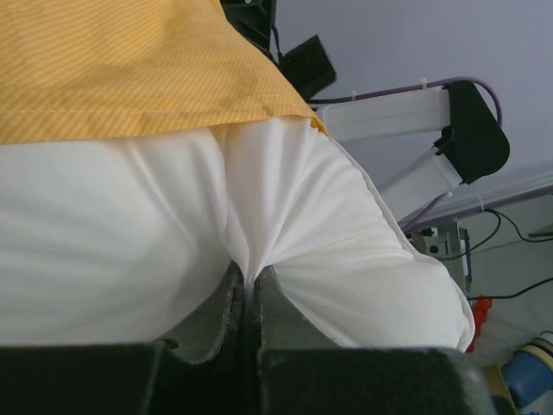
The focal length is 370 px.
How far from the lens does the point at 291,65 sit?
50.3 cm

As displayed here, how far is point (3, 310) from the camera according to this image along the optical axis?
0.397ft

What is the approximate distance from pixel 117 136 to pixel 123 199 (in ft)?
0.082

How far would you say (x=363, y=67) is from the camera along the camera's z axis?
2.266 feet

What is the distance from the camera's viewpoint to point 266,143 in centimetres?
17.2

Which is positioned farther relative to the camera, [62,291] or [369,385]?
[62,291]

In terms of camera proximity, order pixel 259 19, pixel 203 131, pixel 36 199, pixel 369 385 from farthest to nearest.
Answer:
pixel 259 19
pixel 203 131
pixel 36 199
pixel 369 385

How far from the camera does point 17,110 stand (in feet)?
0.433

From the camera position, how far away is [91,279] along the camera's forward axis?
13.5cm

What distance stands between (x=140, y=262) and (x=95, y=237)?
19mm

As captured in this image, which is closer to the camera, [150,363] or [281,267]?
[150,363]

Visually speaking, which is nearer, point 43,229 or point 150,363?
point 150,363

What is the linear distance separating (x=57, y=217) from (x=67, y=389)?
119 mm

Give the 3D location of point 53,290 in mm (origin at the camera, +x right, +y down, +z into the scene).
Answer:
(-79, 29, 129)

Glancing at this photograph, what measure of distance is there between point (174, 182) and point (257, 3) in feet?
1.128

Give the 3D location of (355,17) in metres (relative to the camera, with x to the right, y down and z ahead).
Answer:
(0.139, -0.332, 0.634)

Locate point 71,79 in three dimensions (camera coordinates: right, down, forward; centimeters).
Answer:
(-8.6, -5.4, 15.2)

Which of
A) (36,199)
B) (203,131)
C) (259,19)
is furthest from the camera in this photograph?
(259,19)

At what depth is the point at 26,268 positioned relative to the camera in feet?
0.414

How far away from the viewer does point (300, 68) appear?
503mm

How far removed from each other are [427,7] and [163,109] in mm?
634

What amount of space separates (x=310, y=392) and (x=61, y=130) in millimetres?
142

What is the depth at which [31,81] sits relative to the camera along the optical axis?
5.61 inches
